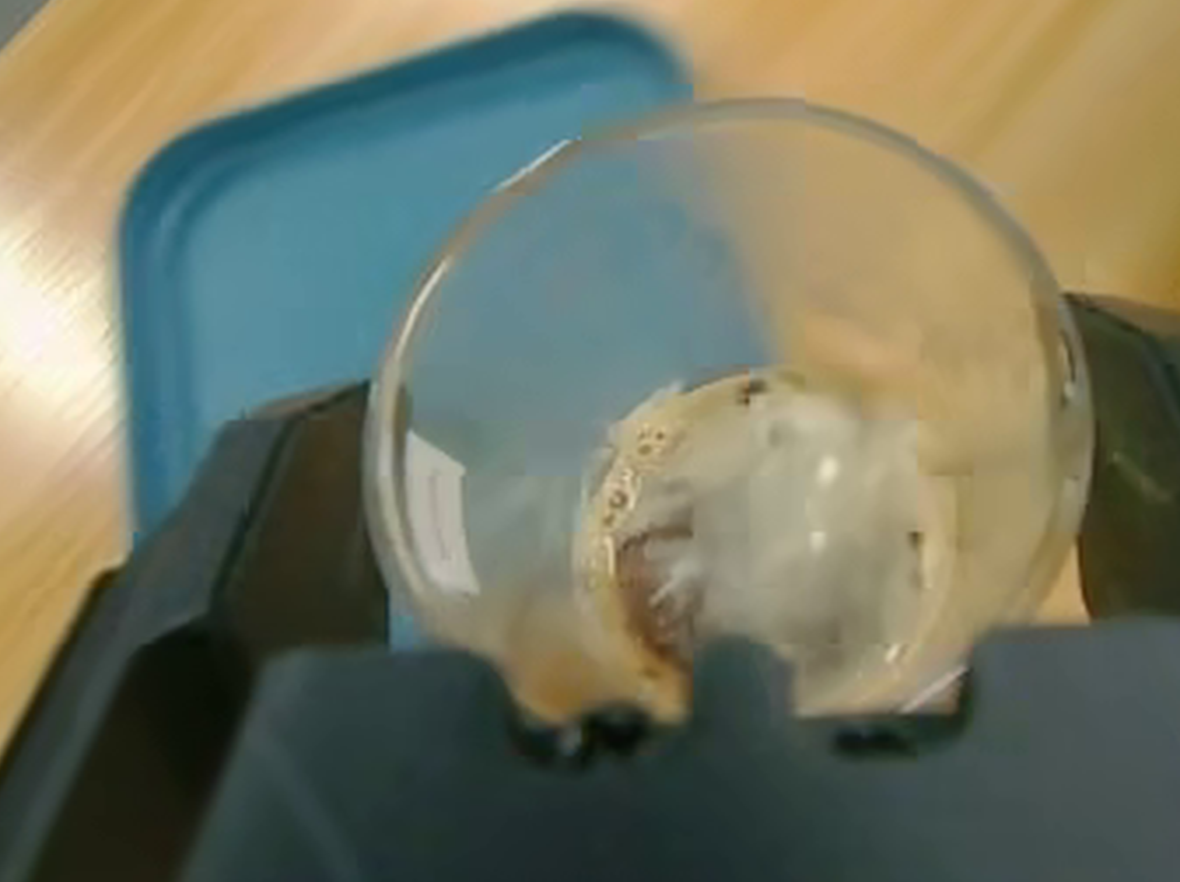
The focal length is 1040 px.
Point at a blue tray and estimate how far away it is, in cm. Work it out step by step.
Position in the image: (278, 232)
Opposite edges: (124, 360), (614, 17)
Apparent size = √((614 - 124)² + (360 - 17)²) = 598 px
Actual size ≈ 16.1 cm
Depth = focal length · actual size / apparent size = 1040 · 16.1 / 598 = 28.0 cm
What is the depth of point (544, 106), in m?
0.285
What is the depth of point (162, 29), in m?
0.318
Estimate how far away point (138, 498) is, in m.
0.267
